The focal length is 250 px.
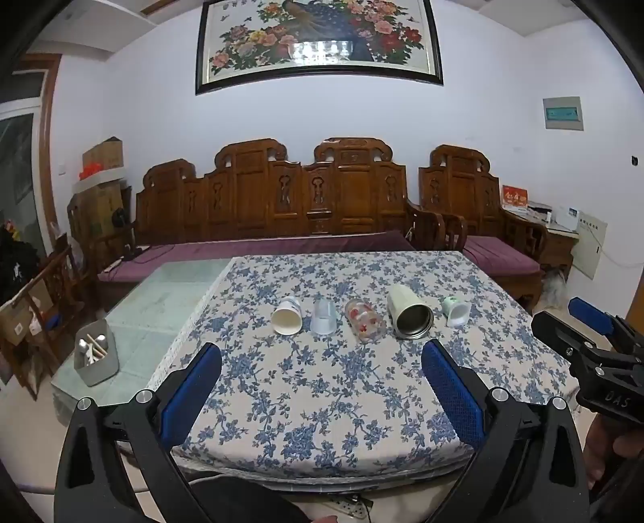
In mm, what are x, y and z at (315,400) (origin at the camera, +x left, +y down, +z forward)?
(11, 221, 391)

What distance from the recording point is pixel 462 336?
1.678 ft

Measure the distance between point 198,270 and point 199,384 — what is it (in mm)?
949

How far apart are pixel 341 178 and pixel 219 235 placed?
93.4cm

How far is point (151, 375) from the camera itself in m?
0.411

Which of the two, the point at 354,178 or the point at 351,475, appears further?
the point at 354,178

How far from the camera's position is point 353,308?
0.555 m

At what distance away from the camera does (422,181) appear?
153.0cm

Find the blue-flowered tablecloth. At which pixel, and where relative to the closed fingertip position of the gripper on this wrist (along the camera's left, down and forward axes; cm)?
(322, 402), offset (-0.2, 18.7, 25.5)

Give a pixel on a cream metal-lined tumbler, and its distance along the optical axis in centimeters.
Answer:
(408, 313), 51.7 centimeters

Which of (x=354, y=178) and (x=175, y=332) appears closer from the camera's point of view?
(x=175, y=332)

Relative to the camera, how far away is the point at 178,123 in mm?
1411

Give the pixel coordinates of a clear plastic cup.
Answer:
(323, 317)

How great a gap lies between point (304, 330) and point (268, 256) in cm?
50.7

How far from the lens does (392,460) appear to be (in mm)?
285

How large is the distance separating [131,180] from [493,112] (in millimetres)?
3075

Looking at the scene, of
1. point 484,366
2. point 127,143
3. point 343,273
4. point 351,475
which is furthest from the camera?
point 127,143

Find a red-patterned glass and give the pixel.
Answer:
(363,320)

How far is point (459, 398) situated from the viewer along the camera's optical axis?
7.5cm

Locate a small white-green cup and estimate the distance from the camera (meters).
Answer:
(455, 310), 0.537 meters

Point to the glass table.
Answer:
(161, 297)

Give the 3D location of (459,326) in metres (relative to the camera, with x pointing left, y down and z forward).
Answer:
(-0.346, 0.132, 0.546)

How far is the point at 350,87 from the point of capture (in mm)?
1332
